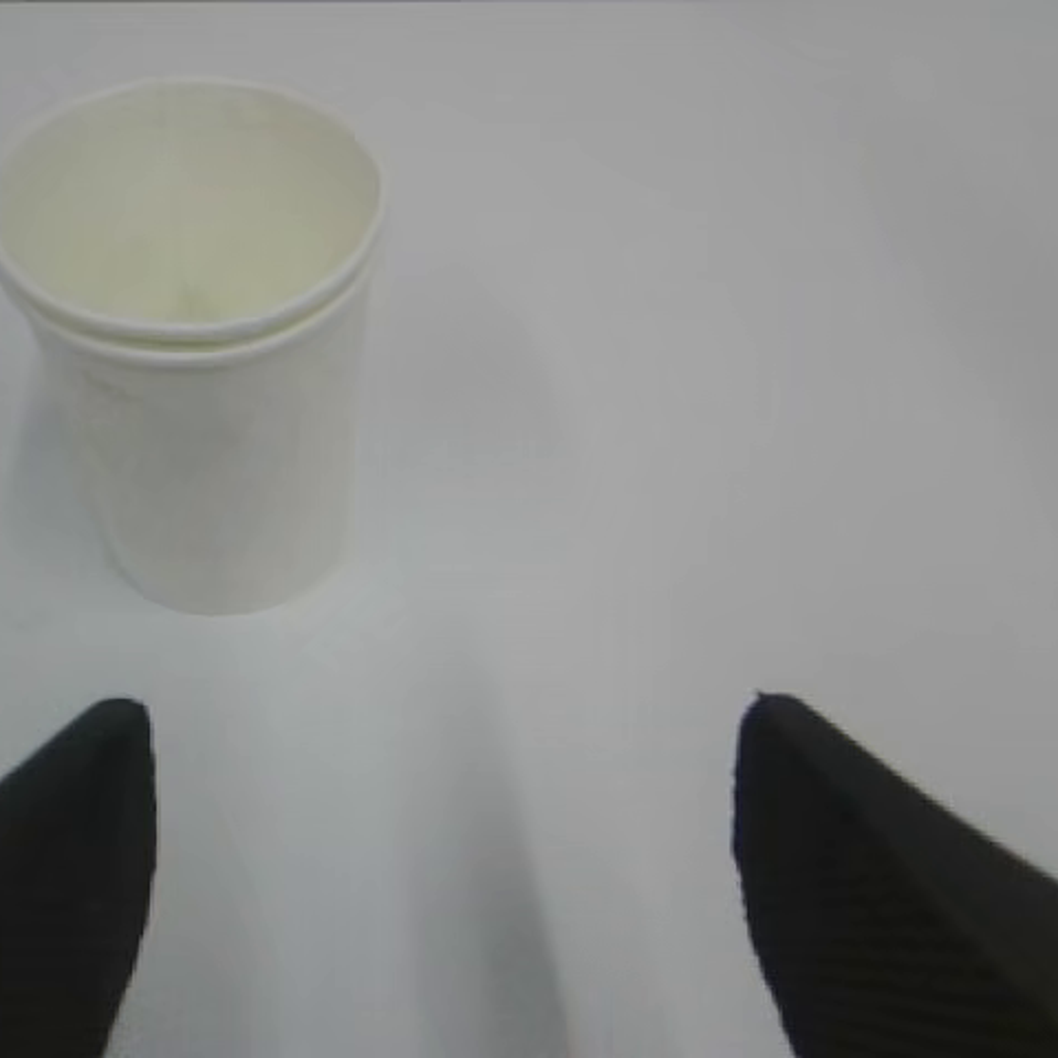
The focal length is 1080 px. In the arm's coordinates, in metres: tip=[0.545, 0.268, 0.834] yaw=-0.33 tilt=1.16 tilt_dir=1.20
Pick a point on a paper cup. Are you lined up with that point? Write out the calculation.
Paper cup: at (186, 353)
Where the gripper would land if lowered vertically: (397, 1036)
Error right in the picture ≈ -0.040 m
Error up in the picture ≈ 0.070 m
Picture right, in the arm's axes = (cos(yaw), sin(yaw)) = (cos(-0.33), sin(-0.33)) = (0.946, -0.324)
Picture up, in the arm's axes = (-sin(yaw), cos(yaw)) = (0.324, 0.946)
Move = error right × picture right + error up × picture up = -0.040 × (0.946, -0.324) + 0.070 × (0.324, 0.946) = (-0.015, 0.079) m
Goal = tip + move = (0.545, 0.268) + (-0.015, 0.079) = (0.530, 0.347) m
Length of the move = √((-0.015)² + 0.079²) = 0.080 m
Lined up (within 0.02 m)? 0.080 ≥ 0.02, so no
